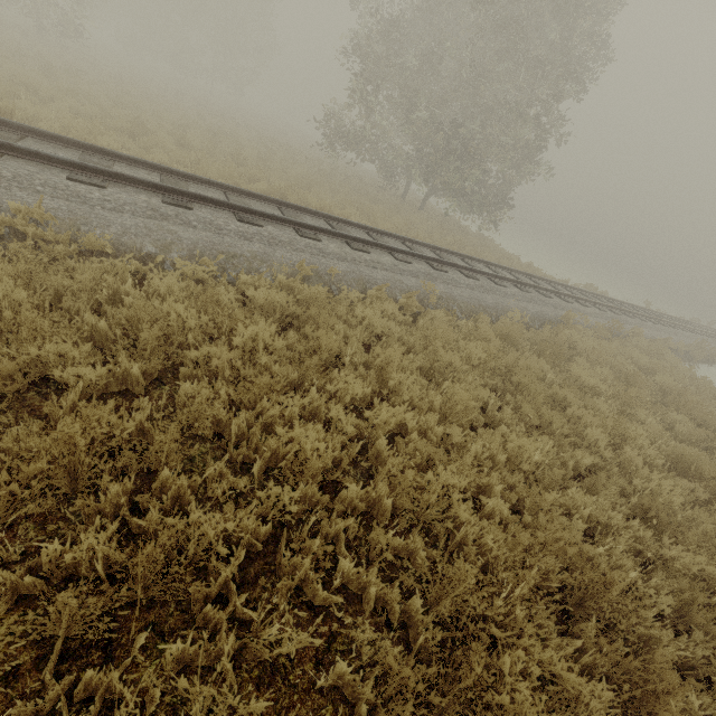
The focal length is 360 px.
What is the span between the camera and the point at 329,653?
2584 mm

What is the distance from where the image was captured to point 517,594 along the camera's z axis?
2840mm

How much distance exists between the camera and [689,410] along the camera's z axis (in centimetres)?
866

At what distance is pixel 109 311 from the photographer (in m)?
4.53

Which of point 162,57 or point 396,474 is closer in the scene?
point 396,474

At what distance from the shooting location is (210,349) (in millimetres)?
4398

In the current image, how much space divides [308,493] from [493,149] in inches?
772

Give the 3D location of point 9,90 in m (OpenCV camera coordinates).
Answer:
(-9.53, -7.33, 9.79)

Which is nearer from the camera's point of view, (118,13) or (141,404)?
(141,404)

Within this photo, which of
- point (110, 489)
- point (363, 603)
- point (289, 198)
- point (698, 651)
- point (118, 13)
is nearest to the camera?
point (110, 489)

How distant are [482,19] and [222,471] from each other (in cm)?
1970

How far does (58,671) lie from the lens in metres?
2.05

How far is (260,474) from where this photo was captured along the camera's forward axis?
355 centimetres

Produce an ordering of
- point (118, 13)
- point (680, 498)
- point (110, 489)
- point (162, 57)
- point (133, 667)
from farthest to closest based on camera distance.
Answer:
point (162, 57) → point (118, 13) → point (680, 498) → point (110, 489) → point (133, 667)

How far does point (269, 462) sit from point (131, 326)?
96.2 inches

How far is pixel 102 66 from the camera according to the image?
2380 cm

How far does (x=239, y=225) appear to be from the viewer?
7.33m

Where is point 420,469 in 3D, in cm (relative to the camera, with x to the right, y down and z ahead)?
(74, 133, 428)

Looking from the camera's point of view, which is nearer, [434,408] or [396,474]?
[396,474]

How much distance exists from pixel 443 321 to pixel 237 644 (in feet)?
21.8

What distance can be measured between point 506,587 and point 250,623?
2.12 m
